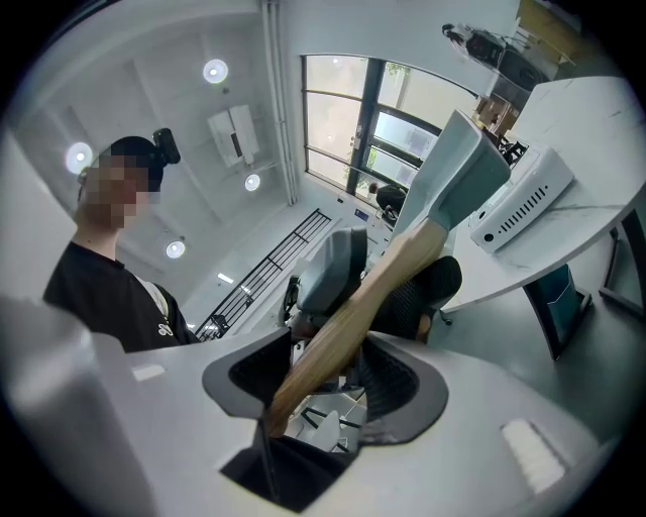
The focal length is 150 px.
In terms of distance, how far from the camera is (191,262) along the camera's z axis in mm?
4554

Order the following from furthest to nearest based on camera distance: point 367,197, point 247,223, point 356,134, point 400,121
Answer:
point 247,223, point 367,197, point 356,134, point 400,121

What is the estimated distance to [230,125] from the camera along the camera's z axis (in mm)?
2523

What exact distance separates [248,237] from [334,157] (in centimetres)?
394.2

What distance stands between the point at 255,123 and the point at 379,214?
4.442 meters

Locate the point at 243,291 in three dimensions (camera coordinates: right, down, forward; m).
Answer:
(-2.560, 1.130, 4.413)

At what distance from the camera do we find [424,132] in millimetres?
2065

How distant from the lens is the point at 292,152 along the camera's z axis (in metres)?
4.022

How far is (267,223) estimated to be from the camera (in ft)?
17.552

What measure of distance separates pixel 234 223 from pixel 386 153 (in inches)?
211.73

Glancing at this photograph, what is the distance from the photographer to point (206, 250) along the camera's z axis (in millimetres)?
4860

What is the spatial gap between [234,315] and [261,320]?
0.999m

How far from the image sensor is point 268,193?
5.668 metres

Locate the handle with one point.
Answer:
(355, 309)

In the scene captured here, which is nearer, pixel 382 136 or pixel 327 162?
pixel 382 136

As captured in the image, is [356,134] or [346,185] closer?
[356,134]

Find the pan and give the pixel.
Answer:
(460, 167)

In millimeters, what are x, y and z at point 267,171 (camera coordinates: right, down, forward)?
(-2058, -3061, 4919)

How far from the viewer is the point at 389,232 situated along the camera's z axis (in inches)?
163.30
